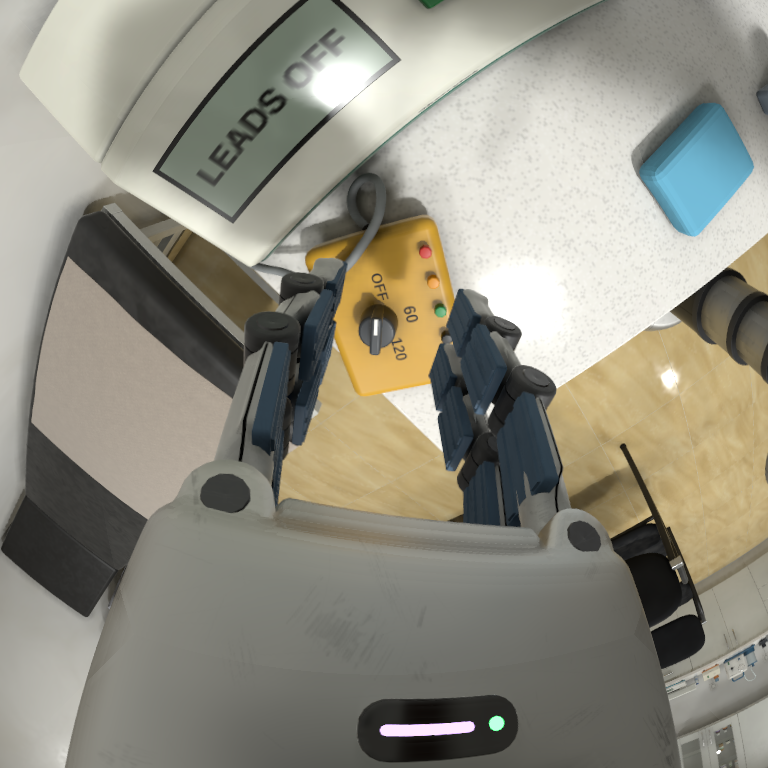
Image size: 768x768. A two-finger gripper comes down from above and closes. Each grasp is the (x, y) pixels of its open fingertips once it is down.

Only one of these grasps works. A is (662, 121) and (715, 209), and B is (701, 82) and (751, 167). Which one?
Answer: A

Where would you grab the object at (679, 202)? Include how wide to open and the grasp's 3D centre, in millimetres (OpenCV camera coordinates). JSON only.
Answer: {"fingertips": [[642, 141], [681, 242]], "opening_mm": 86, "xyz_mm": [209, -142, 193]}

